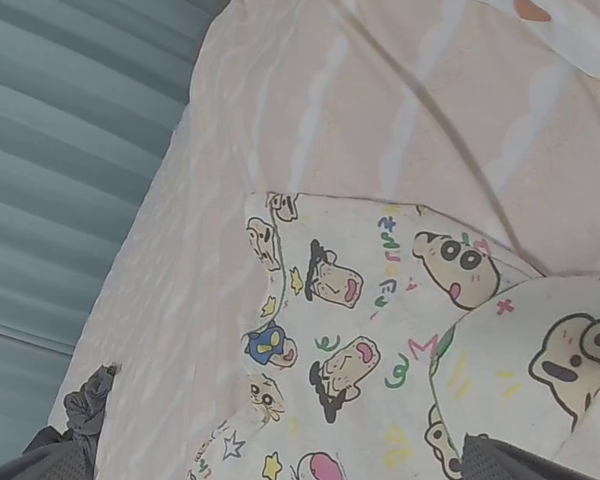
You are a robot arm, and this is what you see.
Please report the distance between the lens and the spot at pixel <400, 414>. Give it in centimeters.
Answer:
20.9 centimeters
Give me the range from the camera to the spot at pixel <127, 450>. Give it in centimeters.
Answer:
55.3 centimeters
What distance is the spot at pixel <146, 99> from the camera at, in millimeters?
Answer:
1338 millimeters
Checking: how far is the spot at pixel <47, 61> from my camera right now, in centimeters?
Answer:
113.1 centimeters
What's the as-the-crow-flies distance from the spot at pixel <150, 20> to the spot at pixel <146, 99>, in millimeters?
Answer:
295 millimeters
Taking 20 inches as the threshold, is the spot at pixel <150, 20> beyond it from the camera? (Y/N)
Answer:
Y
